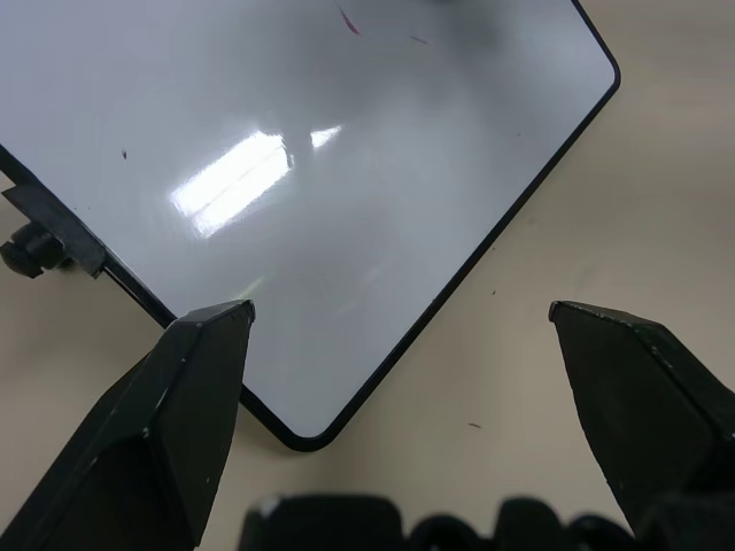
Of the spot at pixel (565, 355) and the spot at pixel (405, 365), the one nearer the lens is the spot at pixel (565, 355).
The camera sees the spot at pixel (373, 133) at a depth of 179 millimetres.
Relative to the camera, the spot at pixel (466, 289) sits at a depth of 190 millimetres.
